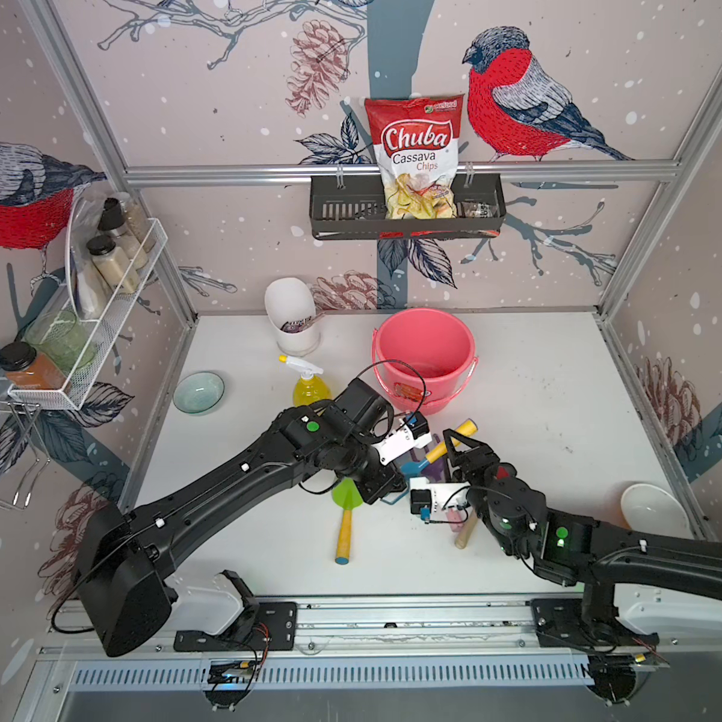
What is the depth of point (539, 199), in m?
1.048
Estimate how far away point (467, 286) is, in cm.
124.0
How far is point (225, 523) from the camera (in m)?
0.470
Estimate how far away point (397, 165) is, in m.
0.833
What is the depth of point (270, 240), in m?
1.110
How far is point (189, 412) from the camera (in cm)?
99.4
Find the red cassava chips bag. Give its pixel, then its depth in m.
(417, 156), 0.835 m
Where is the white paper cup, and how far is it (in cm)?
(288, 299), 108.1 cm
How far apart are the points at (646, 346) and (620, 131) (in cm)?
52.5
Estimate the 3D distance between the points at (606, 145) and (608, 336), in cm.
51.4
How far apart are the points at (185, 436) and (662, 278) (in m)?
1.185
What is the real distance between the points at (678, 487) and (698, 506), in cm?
4.8
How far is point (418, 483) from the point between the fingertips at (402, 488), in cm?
7.2
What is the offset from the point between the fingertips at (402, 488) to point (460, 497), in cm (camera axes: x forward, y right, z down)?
-5.3, 8.7, -0.3
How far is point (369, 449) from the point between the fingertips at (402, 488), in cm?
13.2
